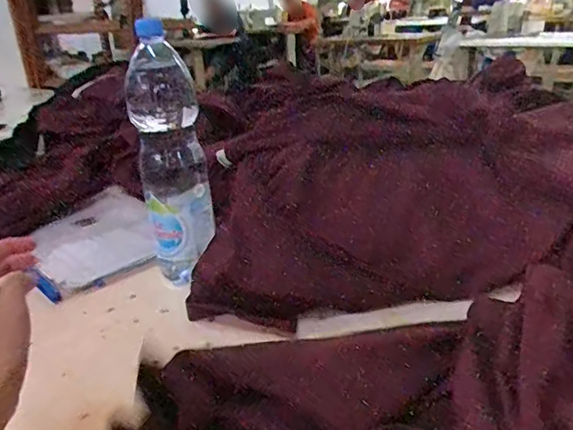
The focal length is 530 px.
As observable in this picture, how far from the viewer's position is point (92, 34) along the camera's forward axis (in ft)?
8.507

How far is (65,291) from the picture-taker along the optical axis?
28.75 inches

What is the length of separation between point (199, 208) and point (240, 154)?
0.125 m

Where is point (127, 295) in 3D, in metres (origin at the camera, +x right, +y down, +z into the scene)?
(-0.211, 0.106, 0.701)

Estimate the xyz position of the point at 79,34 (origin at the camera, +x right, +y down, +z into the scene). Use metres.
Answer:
(-0.988, -0.860, 2.535)

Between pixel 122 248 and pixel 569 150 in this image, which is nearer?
pixel 569 150

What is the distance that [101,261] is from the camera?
860mm

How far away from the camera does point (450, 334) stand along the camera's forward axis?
17.43 inches

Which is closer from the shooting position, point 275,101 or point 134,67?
point 134,67

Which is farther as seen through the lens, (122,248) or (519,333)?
(122,248)

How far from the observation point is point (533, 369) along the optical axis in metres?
0.400

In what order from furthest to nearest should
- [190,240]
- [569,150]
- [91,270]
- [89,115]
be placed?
[89,115] > [91,270] > [569,150] > [190,240]

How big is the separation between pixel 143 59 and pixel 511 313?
1.577 feet

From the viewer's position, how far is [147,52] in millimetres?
626

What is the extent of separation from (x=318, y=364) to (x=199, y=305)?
0.245 m

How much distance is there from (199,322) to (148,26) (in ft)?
1.145

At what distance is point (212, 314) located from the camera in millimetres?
641

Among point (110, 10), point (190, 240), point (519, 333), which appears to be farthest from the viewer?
point (110, 10)

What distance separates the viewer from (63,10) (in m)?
2.387

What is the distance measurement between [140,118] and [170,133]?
44mm

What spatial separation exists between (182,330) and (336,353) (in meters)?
0.253

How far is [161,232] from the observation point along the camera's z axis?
69.2 cm

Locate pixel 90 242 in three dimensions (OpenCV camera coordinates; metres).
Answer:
(-0.306, 0.043, 0.826)
